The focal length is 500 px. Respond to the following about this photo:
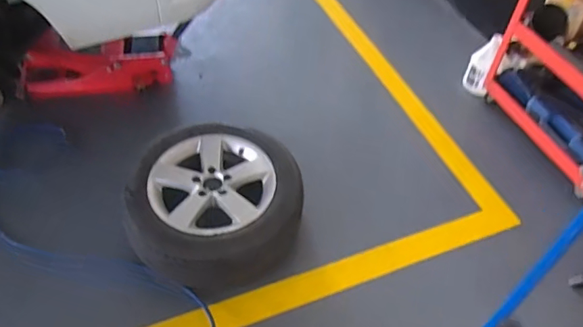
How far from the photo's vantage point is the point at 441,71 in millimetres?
2582

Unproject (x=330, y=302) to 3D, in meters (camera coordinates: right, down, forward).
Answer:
(0.118, 0.420, 1.500)

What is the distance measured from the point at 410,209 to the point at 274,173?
60.9 centimetres

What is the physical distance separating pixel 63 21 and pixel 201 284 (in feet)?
3.000

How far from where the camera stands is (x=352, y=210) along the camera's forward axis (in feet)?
6.418

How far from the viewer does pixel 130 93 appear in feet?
6.665

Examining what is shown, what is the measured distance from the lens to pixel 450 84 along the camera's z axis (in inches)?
99.41

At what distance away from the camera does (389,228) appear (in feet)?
6.295

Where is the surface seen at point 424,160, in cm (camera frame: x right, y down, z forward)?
(54.6, -1.3, 203.9)

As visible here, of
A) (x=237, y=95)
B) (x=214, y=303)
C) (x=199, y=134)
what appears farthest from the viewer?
(x=237, y=95)

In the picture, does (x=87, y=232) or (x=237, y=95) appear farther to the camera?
(x=237, y=95)

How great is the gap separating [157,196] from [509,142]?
1515mm

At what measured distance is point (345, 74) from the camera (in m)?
2.395

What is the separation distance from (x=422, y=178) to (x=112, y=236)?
4.047 feet

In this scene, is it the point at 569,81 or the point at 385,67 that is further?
the point at 385,67

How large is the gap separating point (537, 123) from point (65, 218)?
73.36 inches

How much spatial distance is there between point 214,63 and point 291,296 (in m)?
1.237

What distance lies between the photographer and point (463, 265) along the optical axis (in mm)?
1585

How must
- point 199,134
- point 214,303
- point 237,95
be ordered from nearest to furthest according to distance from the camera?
point 214,303 → point 199,134 → point 237,95

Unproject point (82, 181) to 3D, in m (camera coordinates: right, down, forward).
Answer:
(-0.793, 0.068, 1.887)

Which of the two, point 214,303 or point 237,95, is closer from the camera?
point 214,303

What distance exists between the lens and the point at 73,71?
203.6 centimetres

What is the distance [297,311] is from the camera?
1500 mm
